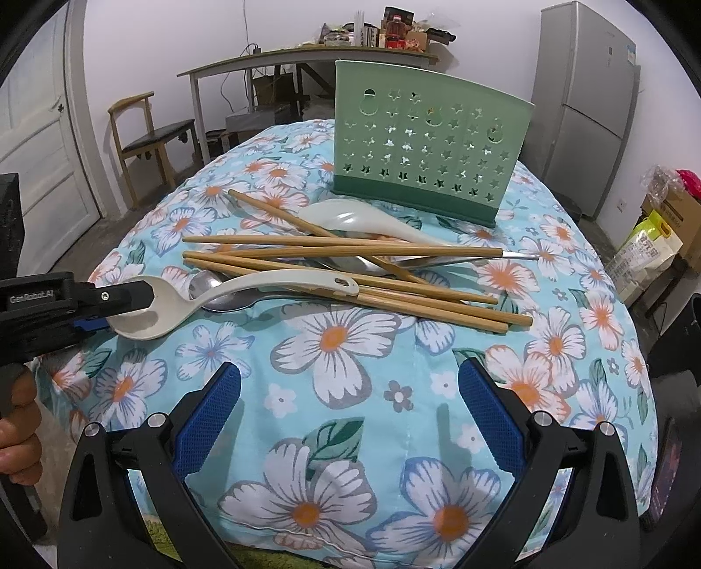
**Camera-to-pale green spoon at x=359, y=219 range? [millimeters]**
Around 210 millimetres.

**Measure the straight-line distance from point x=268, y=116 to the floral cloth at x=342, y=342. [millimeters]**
roughly 1404 millimetres

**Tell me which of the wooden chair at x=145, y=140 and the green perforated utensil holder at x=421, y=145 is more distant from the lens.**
The wooden chair sits farther back.

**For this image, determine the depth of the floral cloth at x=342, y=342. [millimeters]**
Looks like 149 millimetres.

